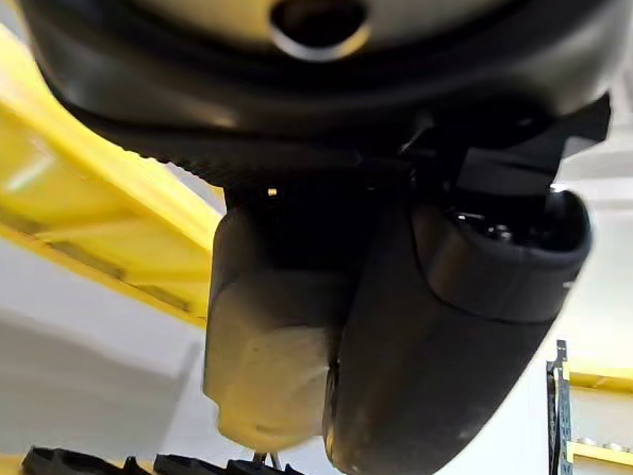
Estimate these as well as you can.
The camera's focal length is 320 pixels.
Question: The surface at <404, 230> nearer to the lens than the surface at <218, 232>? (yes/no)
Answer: yes

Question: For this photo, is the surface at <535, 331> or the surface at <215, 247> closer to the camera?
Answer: surface at <535, 331>

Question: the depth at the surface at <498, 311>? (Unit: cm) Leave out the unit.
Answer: 6.1

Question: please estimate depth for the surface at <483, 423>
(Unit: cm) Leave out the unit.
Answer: 8.1

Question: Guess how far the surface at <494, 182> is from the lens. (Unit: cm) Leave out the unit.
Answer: 5.8

